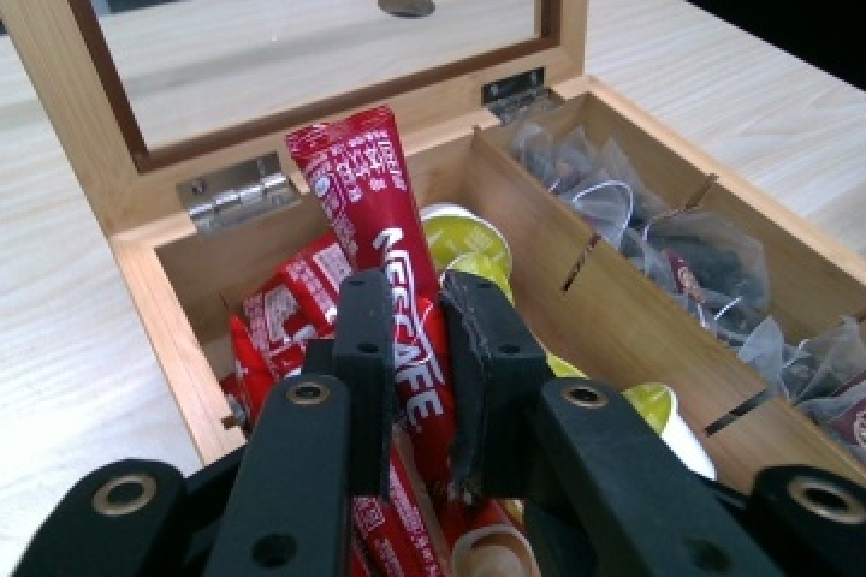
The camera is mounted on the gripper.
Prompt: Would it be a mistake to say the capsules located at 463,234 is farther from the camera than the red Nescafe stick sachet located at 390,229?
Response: No

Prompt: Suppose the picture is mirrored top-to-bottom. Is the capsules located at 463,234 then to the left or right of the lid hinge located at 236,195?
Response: Right

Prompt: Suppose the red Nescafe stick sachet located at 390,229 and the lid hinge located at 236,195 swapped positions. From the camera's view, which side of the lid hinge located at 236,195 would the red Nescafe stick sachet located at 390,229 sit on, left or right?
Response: Left

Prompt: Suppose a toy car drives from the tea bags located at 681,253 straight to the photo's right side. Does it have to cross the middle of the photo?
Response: No

